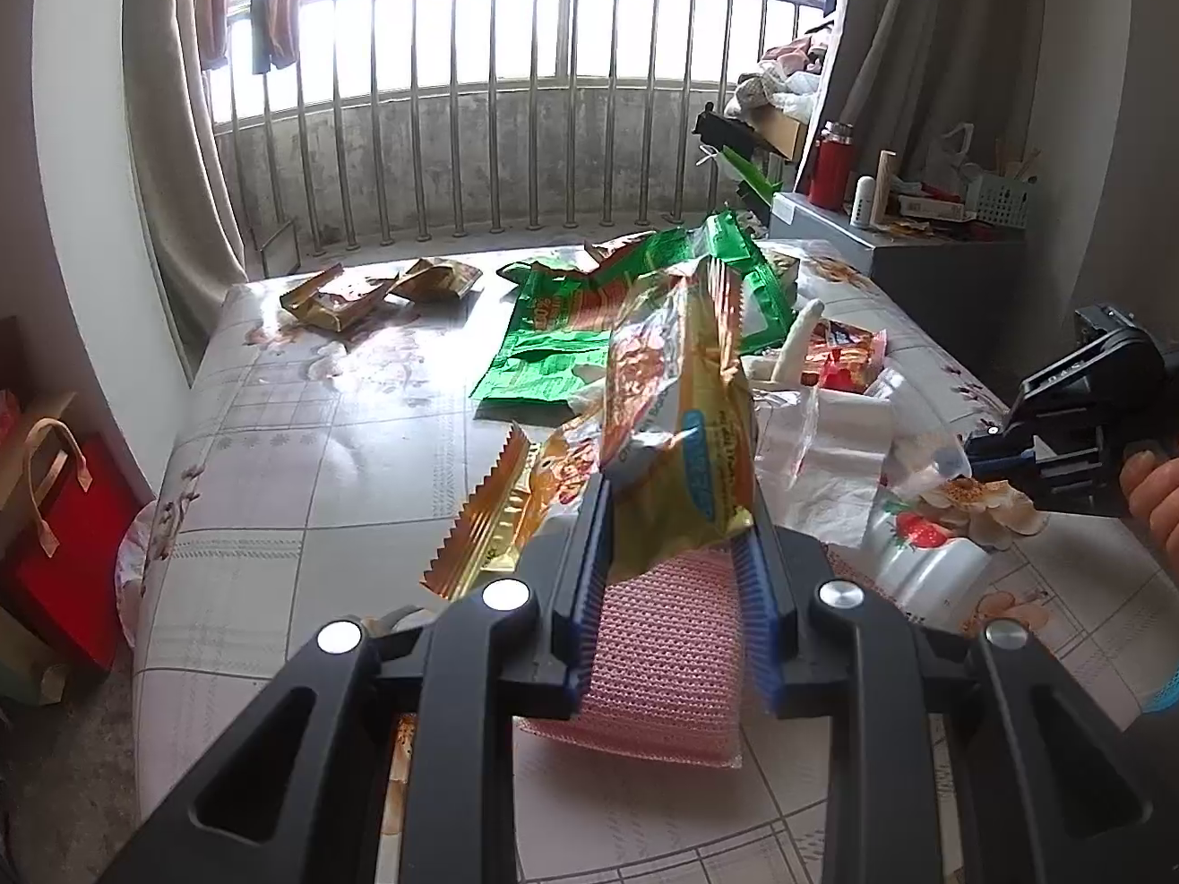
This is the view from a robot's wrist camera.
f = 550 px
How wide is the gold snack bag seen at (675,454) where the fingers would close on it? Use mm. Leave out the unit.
33
